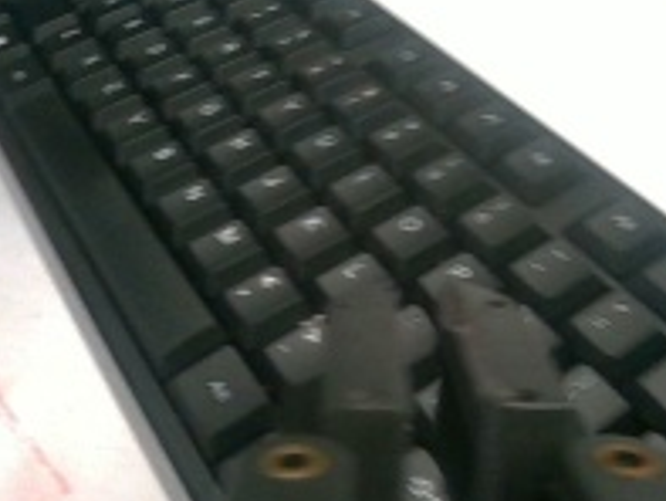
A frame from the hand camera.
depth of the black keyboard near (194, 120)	21.1 centimeters.
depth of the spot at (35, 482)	16.2 centimeters.
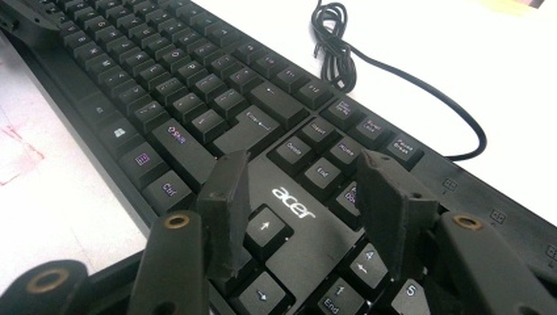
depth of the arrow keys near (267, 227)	12.1 centimeters.
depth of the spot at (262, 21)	25.7 centimeters.
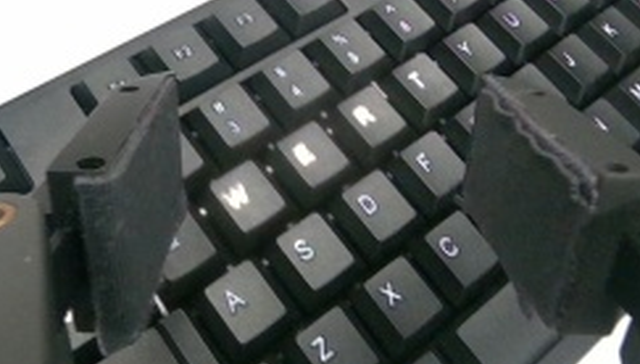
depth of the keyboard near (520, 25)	16.2 centimeters.
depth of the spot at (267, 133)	13.7 centimeters.
